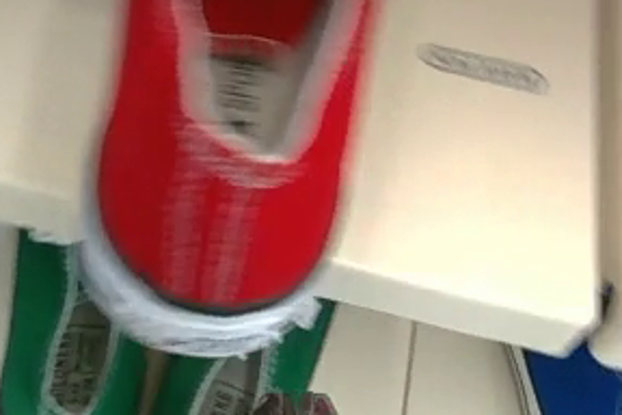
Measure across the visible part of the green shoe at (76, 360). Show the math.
Real size ≈ 6.2 cm
Opposite edges: (8, 351), (144, 370)
Apparent size = √((144 - 8)² + (370 - 351)²) = 137 px
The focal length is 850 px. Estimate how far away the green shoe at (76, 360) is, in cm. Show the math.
Depth = focal length × real size / apparent size = 850 × 6.2 / 137 = 38.5 cm
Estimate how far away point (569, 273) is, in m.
0.249
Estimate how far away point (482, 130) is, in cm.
26.8
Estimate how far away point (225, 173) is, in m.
0.162
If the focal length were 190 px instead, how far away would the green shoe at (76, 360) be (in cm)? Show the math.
Depth = focal length × real size / apparent size = 190 × 6.2 / 137 = 8.6 cm
